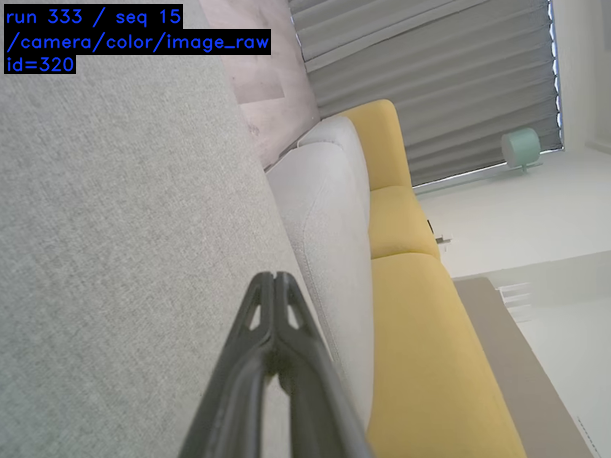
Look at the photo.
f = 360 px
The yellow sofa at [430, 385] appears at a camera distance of 0.95 metres.
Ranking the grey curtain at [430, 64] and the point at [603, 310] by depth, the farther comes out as the grey curtain at [430, 64].
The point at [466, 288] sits 1.88 metres from the camera.
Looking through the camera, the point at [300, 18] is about 3.29 metres away.
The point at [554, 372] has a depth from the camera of 1.54 metres.
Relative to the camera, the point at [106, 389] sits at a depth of 0.13 metres.
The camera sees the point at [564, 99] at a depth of 3.29 metres.
